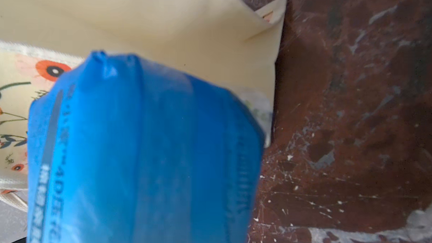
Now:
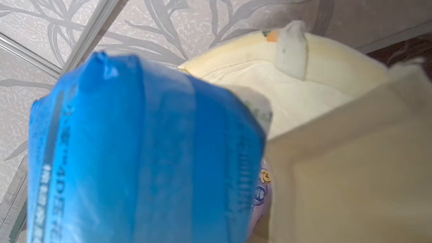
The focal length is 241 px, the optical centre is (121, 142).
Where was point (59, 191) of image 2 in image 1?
moved
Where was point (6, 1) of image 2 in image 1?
out of view
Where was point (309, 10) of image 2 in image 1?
out of view
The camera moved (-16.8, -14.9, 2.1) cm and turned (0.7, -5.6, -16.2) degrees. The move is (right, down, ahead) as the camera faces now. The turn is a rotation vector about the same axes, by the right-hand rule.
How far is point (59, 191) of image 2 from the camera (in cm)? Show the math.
Same point in image 1: it moved, so can't triangulate
Estimated depth ≈ 5.5 cm
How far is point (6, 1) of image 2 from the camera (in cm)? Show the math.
Same point in image 1: out of view, so can't triangulate
Estimated depth ≈ 64.9 cm
